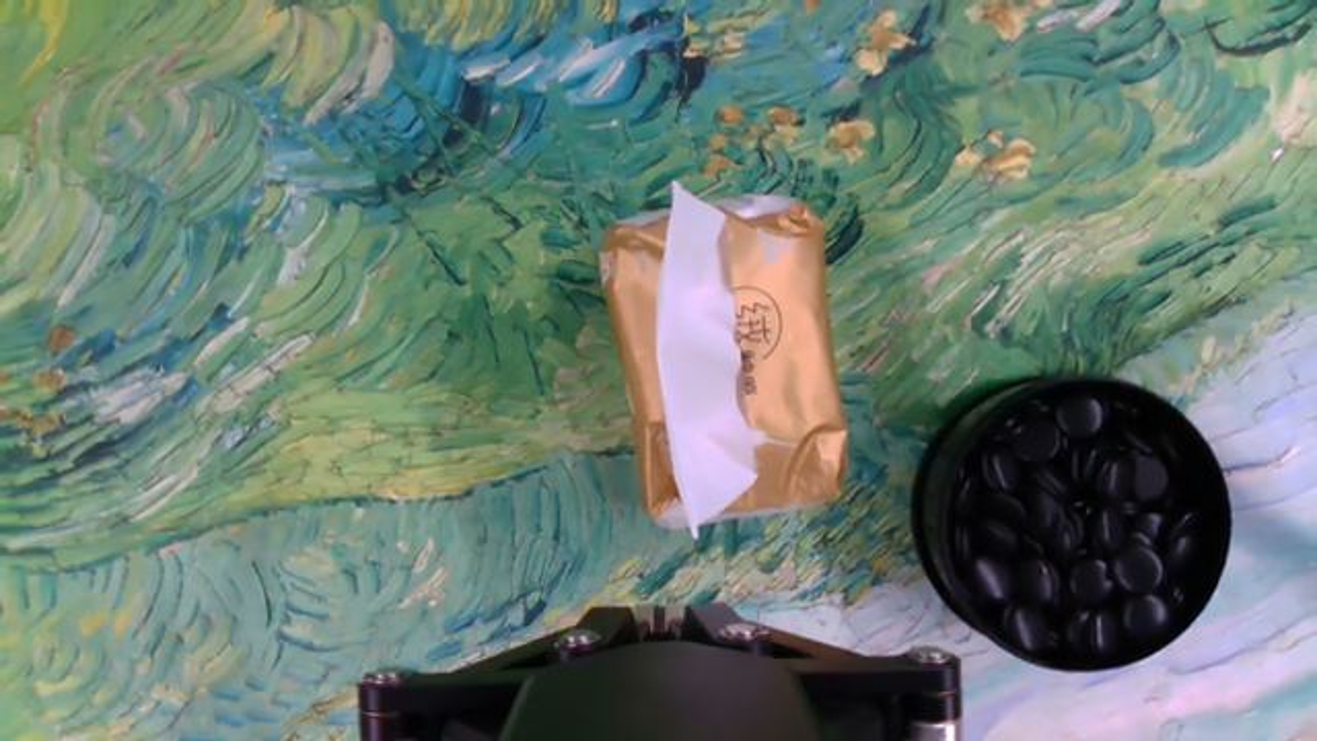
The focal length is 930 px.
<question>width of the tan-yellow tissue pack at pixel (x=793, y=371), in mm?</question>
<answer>Probably around 89 mm.</answer>
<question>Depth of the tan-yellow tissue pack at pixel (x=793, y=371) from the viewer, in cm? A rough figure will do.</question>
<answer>39 cm or so.</answer>
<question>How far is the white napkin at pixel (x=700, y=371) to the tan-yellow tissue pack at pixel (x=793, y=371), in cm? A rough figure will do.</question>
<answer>Best guess: 5 cm.</answer>
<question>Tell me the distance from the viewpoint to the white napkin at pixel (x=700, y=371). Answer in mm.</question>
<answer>Roughly 358 mm from the viewpoint.</answer>
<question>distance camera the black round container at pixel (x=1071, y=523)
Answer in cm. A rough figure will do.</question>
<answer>Approximately 41 cm.</answer>
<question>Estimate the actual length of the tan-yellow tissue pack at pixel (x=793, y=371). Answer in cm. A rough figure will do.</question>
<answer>Approximately 13 cm.</answer>
